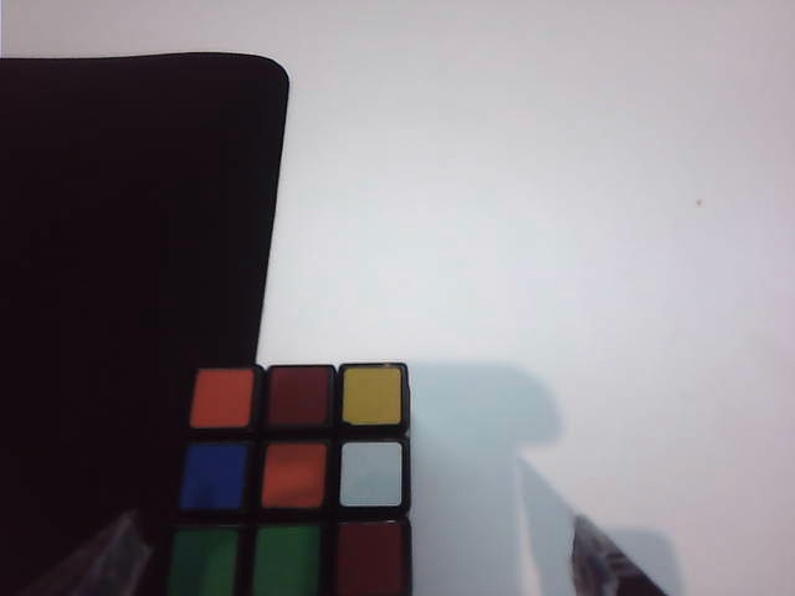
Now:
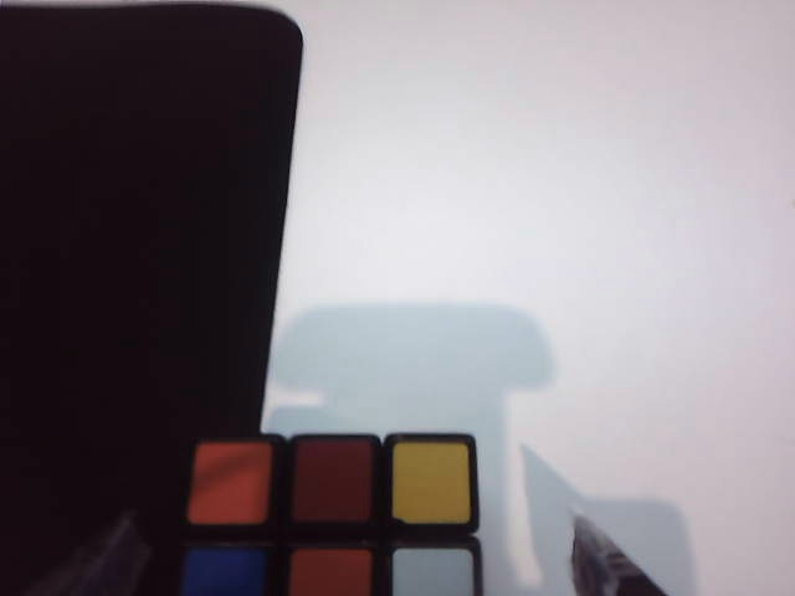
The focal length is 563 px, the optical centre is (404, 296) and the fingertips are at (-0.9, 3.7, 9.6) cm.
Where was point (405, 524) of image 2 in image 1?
[352, 425]
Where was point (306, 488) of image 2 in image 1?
[278, 402]
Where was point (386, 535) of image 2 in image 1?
[339, 432]
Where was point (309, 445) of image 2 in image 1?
[282, 372]
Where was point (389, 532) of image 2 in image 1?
[340, 430]
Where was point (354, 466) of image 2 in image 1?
[315, 386]
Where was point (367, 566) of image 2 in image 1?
[323, 455]
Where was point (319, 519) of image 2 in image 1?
[288, 423]
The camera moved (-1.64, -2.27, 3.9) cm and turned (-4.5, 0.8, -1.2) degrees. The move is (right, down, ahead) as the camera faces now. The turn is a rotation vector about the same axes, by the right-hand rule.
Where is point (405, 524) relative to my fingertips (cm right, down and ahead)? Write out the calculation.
In image 1: (352, 425)
Lens distortion: small
Corrected for the turn = (352, 425) rotated by (4.5, -0.8, 1.2) degrees = (343, 378)
Shift in y = 378 − 524 = -146 px
Pixels from centre = 378 − 296 = 82 px
Depth = (focal length × move down − pixels from centre × move ahead) ÷ shift = (563 × (-2.27) − 82 × 3.9) ÷ (-146) = (-1278.01 − 319.8) ÷ (-146) = -1597.81 ÷ (-146) = 10.9 cm
Right of the camera = (x − centre x) × depth ÷ focal length = (405 − 404) × 10.9 ÷ 563 = 0.0 cm
Down from the camera = (y − centre y) × depth ÷ focal length = (524 − 296) × 10.9 ÷ 563 = 4.4 cm
From the fingertips = (right, down, depth) − fingertips = (0.0, 4.4, 10.9) − (-0.9, 3.7, 9.6) = (0.9, 0.7, 1.3) cm
Between the fingers? maybe
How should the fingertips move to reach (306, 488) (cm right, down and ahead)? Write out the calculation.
In image 1: (278, 402)
Lens distortion: small
Corrected for the turn = (278, 402) rotated by (4.5, -0.8, 1.2) degrees = (269, 354)
Shift in y = 354 − 488 = -134 px
Pixels from centre = 354 − 296 = 58 px
Depth = (focal length × move down − pixels from centre × move ahead) ÷ shift = (563 × (-2.27) − 58 × 3.9) ÷ (-134) = (-1278.01 − 226.2) ÷ (-134) = -1504.21 ÷ (-134) = 11.2 cm
Right of the camera = (x − centre x) × depth ÷ focal length = (306 − 404) × 11.2 ÷ 563 = -1.9 cm
Down from the camera = (y − centre y) × depth ÷ focal length = (488 − 296) × 11.2 ÷ 563 = 3.8 cm
From the fingertips = (right, down, depth) − fingertips = (-1.9, 3.8, 11.2) − (-0.9, 3.7, 9.6) = (-1.0, 0.1, 1.6) cm
Between the fingers? maybe
